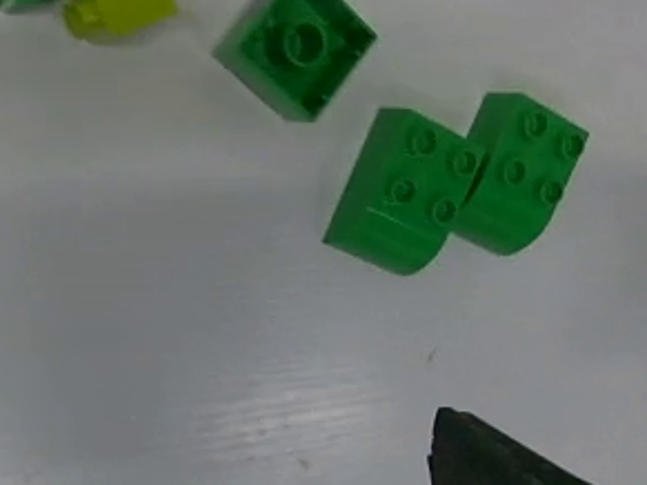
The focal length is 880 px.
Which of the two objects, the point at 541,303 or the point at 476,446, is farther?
the point at 541,303

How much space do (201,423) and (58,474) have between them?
48mm

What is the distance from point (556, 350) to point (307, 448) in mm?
104

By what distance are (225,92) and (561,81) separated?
12.2 centimetres

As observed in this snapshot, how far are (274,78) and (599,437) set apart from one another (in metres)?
0.202

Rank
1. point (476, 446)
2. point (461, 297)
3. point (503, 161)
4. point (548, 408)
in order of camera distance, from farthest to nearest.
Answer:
point (548, 408), point (461, 297), point (503, 161), point (476, 446)

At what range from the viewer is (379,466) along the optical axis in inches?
12.28

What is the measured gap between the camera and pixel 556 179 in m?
0.296

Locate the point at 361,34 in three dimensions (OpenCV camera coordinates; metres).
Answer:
(0.010, -0.059, 0.259)

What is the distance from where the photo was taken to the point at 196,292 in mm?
272

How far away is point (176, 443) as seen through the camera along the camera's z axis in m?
0.277

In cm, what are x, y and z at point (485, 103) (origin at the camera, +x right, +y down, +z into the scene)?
(5.3, -4.5, 30.3)

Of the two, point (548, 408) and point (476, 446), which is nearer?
point (476, 446)

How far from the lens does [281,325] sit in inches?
11.28

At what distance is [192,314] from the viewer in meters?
0.273

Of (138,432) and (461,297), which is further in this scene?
(461,297)

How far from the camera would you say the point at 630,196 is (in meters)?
0.338

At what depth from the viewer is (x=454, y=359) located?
317 mm

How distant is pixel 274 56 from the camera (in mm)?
252

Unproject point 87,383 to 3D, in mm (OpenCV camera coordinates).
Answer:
(-73, 44, 262)

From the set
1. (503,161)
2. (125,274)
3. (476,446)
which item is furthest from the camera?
(503,161)

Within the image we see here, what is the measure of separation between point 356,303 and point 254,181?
56mm

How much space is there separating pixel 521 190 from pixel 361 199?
0.055 metres
